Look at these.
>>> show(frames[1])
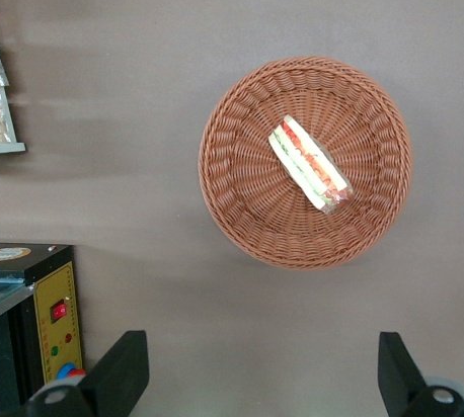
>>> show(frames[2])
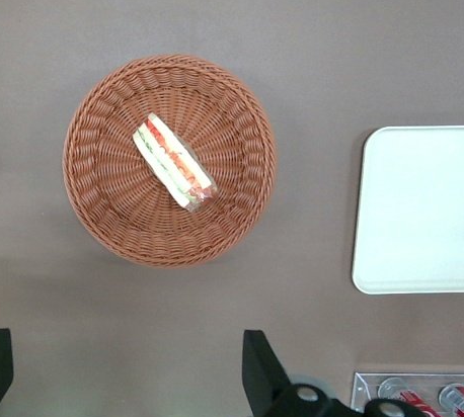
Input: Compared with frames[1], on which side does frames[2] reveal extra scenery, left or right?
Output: right
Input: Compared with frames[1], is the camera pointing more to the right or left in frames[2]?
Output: right
